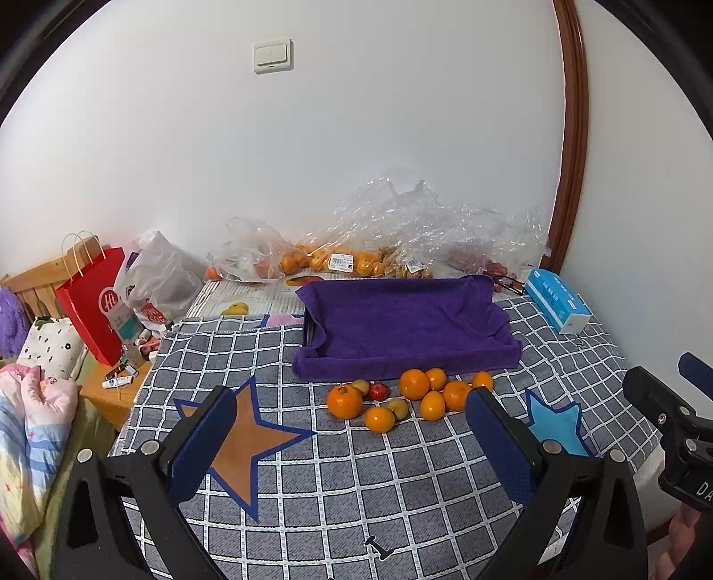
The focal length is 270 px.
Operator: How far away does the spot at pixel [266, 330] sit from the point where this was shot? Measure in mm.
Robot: 447 millimeters.
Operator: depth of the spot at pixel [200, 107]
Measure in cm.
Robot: 43.8 centimeters.
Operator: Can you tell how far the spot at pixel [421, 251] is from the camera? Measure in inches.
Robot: 22.3 inches.
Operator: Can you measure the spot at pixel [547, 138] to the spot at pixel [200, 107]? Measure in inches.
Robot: 35.3 inches.
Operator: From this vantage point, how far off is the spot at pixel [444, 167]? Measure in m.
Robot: 0.568 meters.
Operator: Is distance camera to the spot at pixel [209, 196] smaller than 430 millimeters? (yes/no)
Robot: No.
